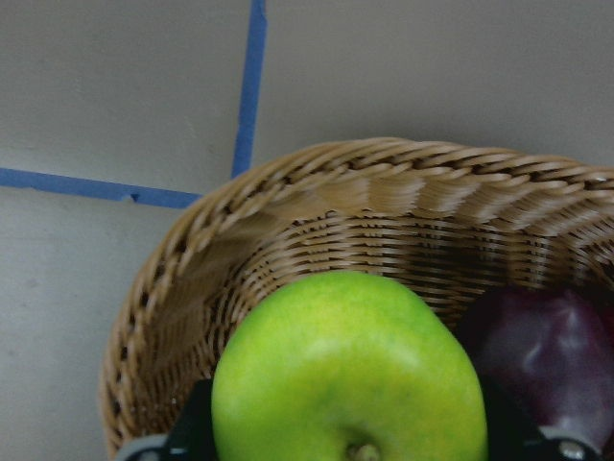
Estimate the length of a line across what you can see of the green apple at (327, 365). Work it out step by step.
Real span ≈ 8.1 cm
Edge pixels: (218, 365), (471, 365)
Span in the image = 471 - 218 = 253 px
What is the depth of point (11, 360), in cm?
26.3
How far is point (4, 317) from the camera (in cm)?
25.9
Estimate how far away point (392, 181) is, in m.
0.199
